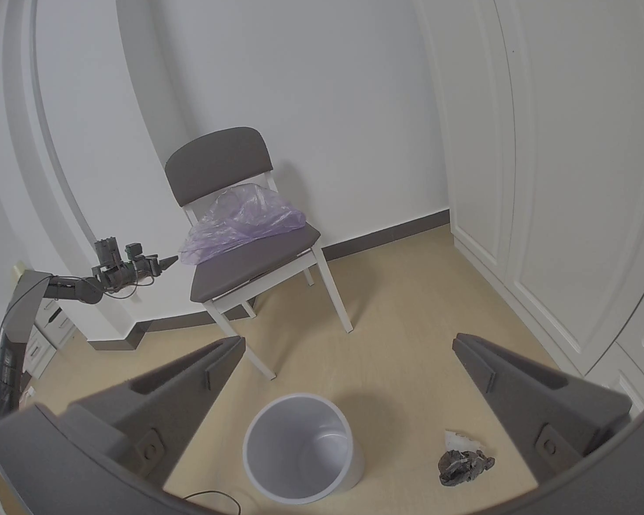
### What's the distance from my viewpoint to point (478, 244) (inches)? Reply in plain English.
Relative to the camera, point (478, 244) sits at a depth of 29.6 in.

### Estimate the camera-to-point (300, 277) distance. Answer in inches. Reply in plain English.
The camera is separated from point (300, 277) by 48.7 in.

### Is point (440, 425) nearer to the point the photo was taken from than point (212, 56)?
yes

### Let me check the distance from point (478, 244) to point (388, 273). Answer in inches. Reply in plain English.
A straight line from point (478, 244) to point (388, 273) would be 16.5 in long.

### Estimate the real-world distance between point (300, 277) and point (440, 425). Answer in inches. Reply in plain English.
Point (300, 277) and point (440, 425) sit about 36.5 in from each other.

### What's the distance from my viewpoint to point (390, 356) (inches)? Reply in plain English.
Point (390, 356) appears at a camera distance of 28.0 in.

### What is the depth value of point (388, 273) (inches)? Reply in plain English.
The camera sees point (388, 273) at a depth of 40.6 in.

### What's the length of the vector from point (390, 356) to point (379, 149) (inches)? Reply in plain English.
Going straight from point (390, 356) to point (379, 149) covers 34.1 in.

